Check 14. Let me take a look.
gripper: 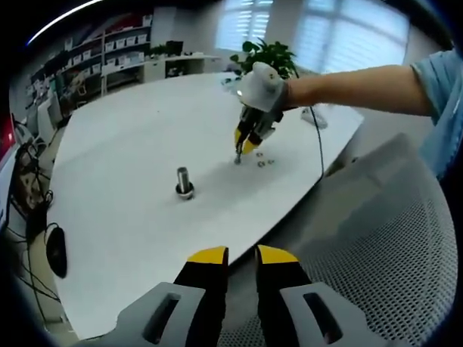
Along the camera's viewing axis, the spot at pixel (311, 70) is 1.85 meters out.
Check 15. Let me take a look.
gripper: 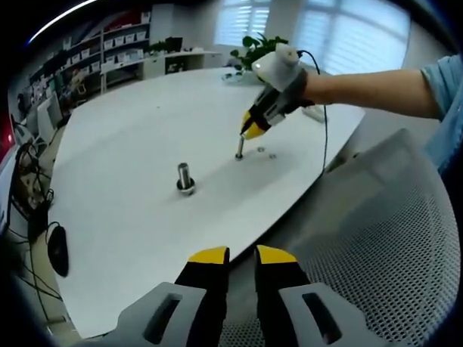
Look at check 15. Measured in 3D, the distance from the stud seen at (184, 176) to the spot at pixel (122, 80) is 5.06 meters.
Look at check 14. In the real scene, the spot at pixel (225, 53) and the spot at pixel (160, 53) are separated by 1.50 meters, point to point.
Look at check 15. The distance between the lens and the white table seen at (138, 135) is 0.43 meters.
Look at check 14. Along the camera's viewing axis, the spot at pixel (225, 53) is 2.95 meters out.
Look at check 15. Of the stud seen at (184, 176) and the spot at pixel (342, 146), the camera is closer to the stud seen at (184, 176).
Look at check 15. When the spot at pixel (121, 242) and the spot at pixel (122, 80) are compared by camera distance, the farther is the spot at pixel (122, 80).
